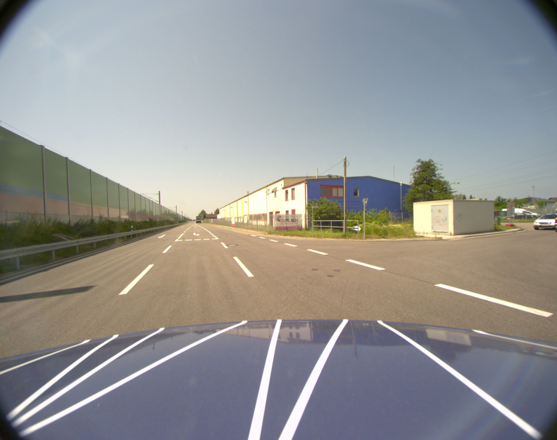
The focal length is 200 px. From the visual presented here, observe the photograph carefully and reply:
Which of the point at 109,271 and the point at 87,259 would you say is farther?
the point at 87,259

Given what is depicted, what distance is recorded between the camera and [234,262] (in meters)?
7.68

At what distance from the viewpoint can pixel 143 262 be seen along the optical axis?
8.10 metres

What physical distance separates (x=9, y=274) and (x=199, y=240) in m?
10.2

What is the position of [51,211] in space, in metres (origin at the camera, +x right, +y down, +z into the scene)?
(-15.97, -0.73, 13.71)

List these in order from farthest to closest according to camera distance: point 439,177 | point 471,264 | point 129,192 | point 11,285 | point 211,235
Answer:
point 129,192 > point 439,177 > point 211,235 > point 471,264 > point 11,285

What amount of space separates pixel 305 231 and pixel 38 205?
20.2 metres

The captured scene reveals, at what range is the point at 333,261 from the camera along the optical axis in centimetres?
793

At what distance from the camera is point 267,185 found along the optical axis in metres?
38.5

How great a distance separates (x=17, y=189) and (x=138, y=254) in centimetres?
843

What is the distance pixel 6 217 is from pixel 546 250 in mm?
28398

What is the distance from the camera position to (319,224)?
2329 centimetres

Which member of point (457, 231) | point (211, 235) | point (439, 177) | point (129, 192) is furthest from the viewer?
point (129, 192)

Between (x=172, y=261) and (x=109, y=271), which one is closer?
(x=109, y=271)

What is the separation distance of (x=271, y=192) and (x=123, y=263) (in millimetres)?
30418

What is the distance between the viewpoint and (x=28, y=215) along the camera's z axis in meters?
11.7

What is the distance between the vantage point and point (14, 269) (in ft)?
24.4

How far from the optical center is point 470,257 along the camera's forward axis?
28.4ft

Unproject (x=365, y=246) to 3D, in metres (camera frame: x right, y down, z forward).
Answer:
(5.48, 1.58, 12.52)

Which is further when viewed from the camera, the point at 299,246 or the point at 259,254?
the point at 299,246

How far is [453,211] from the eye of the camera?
15407mm

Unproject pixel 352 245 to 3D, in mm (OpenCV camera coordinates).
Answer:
(4942, 1576, 13181)

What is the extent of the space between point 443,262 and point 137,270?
11.5 metres
